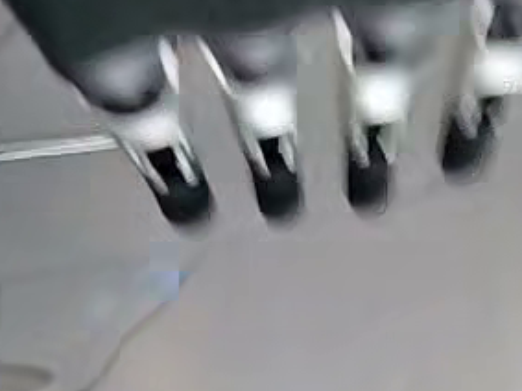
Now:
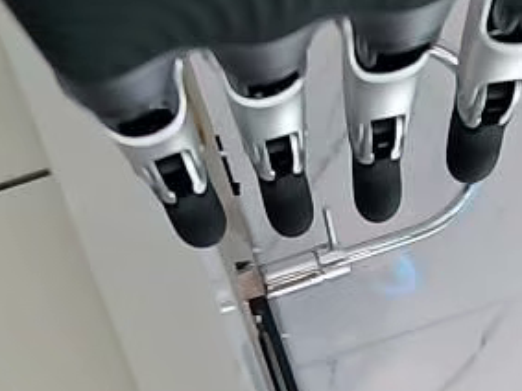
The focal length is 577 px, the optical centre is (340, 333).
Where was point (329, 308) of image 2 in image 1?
out of view
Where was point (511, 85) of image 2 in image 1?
on the gripper
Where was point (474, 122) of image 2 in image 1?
on the gripper
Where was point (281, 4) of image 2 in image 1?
on the gripper
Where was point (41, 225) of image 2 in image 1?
out of view
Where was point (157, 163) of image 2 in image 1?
on the gripper
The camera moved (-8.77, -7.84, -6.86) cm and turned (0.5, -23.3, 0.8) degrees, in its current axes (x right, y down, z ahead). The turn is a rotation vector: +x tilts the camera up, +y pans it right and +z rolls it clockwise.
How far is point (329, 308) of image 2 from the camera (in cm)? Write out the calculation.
In image 1: out of view, so can't triangulate
Depth by eye ~ 79.3 cm
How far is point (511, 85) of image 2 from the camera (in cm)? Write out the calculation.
In image 1: it moves with the camera, so can't triangulate
Depth by eye ~ 12.2 cm
